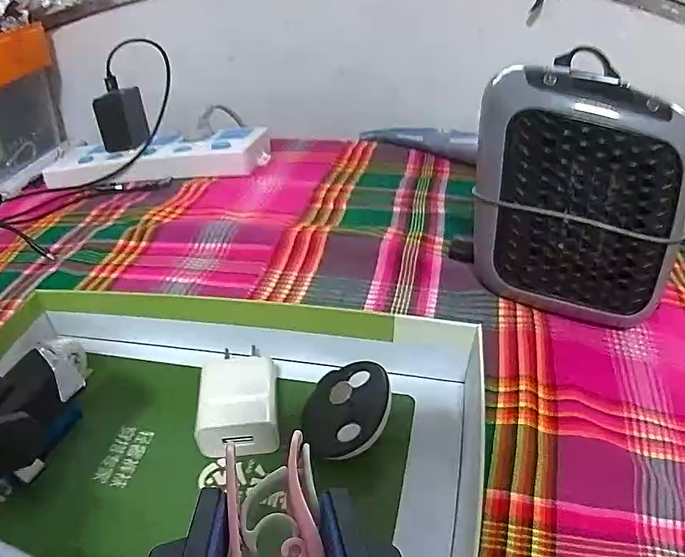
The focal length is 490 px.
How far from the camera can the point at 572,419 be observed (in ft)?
0.651

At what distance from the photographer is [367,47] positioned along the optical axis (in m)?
0.565

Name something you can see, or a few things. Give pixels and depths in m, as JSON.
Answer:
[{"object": "grey heater", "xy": [581, 190], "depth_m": 0.217}, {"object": "pink clip", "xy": [272, 539], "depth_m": 0.107}, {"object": "plaid tablecloth", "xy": [668, 483], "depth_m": 0.169}]

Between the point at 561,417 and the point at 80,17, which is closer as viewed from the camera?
the point at 561,417

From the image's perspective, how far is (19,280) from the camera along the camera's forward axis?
31.8cm

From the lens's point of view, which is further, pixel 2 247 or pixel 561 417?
pixel 2 247

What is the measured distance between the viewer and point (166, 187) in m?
0.432

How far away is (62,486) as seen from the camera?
169mm

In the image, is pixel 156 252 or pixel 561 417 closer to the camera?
pixel 561 417

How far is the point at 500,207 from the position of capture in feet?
0.782

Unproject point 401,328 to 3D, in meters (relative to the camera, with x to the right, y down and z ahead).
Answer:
(0.025, 0.021, 0.208)

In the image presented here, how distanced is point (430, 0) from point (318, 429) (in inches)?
21.15

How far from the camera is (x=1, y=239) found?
0.387 metres

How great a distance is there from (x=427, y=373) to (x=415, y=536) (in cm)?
7.9

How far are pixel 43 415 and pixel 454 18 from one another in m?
0.584

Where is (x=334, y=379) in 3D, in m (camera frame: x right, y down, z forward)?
(-0.003, 0.042, 0.201)

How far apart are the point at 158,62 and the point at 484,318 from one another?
1.915 feet

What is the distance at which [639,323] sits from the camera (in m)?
0.247
